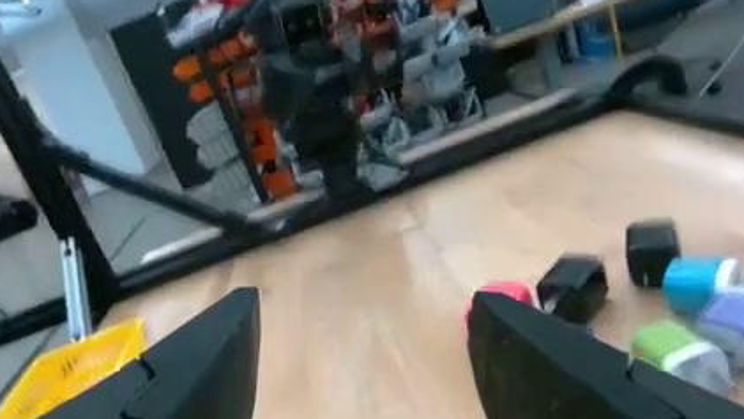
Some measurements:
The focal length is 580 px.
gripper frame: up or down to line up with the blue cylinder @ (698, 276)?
down
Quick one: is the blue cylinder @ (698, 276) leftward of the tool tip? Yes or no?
no
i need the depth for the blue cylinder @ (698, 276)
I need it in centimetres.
33.6cm
